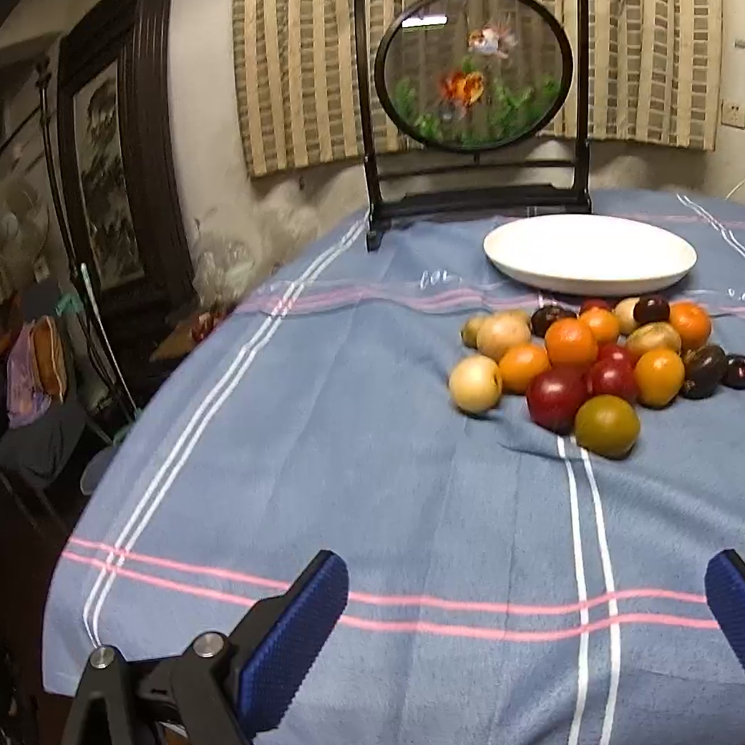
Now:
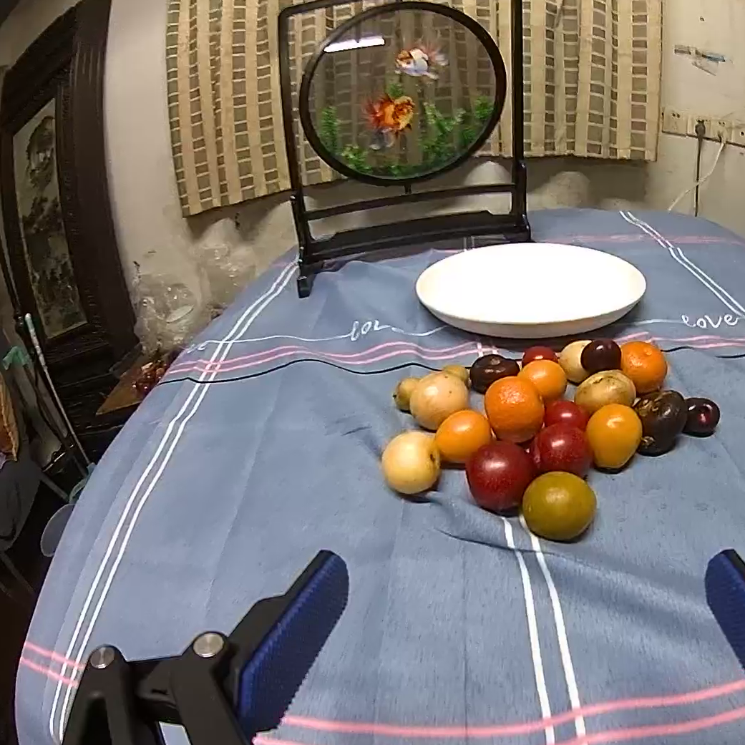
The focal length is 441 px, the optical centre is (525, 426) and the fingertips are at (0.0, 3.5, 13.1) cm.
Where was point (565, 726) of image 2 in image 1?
[598, 607]
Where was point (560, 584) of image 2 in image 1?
[603, 491]
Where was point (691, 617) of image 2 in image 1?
[719, 526]
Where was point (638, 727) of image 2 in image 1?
[666, 614]
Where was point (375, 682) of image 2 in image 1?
[427, 562]
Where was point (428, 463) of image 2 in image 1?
[492, 384]
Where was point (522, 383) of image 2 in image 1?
[579, 325]
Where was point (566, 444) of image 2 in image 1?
[616, 375]
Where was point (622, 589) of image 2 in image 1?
[659, 496]
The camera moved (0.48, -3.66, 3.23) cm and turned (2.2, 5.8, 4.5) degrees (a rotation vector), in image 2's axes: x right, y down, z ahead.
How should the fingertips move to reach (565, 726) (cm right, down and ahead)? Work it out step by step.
In image 1: (598, 607)
Lens distortion: too large to triangulate
Depth: about 14.9 cm
Right of the camera: about 1.6 cm
Down from the camera: about 12.2 cm
Offset = (right, down, depth) - fingertips = (1.6, 12.2, 14.9) - (0.0, 3.5, 13.1) = (1.6, 8.7, 1.8) cm
Between the fingers? no
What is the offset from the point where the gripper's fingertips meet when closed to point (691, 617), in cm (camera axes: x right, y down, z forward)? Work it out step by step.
In image 1: (719, 526)
Lens distortion: too large to triangulate
Depth: about 18.2 cm
Right of the camera: about 7.8 cm
Down from the camera: about 9.0 cm
Offset = (right, down, depth) - fingertips = (7.8, 9.0, 18.2) - (0.0, 3.5, 13.1) = (7.8, 5.5, 5.1) cm
Between the fingers? no
